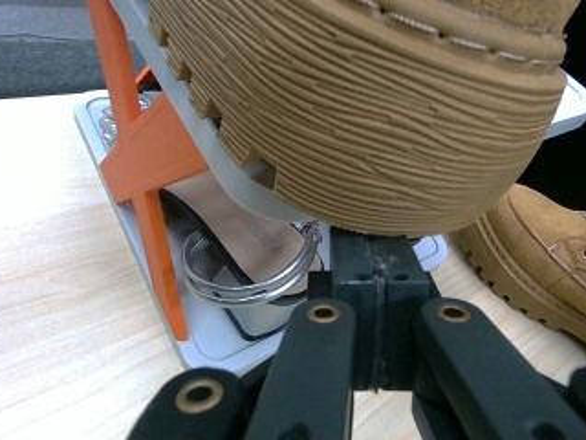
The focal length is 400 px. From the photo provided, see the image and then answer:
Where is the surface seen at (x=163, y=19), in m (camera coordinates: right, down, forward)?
(-0.037, -0.058, 0.118)

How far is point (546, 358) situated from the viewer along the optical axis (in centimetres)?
31.6

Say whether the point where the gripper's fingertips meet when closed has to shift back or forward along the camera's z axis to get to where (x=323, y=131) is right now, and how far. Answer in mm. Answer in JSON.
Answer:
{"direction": "back", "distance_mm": 18}

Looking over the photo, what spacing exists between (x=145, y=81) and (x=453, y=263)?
1.001 feet

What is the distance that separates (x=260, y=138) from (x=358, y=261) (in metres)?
0.041

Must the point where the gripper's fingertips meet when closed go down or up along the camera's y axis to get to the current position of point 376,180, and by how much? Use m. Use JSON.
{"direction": "up", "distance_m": 0.017}

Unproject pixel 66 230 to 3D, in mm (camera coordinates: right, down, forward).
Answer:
(-147, 7, 275)

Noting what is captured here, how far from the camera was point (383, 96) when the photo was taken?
0.086 metres

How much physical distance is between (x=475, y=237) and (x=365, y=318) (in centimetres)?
29.8

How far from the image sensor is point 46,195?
28.7cm

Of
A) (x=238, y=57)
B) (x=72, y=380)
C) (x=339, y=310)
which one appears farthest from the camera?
(x=72, y=380)

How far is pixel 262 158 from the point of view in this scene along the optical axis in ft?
0.361

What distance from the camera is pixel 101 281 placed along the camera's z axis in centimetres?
26.0

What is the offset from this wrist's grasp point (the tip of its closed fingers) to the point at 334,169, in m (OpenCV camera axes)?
(-0.010, -0.020, -0.013)

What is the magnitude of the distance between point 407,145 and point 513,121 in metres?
0.027

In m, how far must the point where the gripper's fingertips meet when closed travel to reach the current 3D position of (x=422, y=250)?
0.242

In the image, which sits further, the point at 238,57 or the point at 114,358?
the point at 114,358

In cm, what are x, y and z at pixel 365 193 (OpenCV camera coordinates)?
(1.9, -0.7, 10.3)

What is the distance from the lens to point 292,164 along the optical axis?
0.336 feet

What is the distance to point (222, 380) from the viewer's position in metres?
0.060

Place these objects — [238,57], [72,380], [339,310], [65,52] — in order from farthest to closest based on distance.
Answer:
1. [65,52]
2. [72,380]
3. [238,57]
4. [339,310]

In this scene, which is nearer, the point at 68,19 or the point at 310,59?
the point at 310,59

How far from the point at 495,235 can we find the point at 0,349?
0.350 meters

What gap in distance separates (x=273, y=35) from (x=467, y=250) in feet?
1.042

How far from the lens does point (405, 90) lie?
85 millimetres

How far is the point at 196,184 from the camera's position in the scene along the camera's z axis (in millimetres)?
269

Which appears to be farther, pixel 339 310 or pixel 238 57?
pixel 238 57
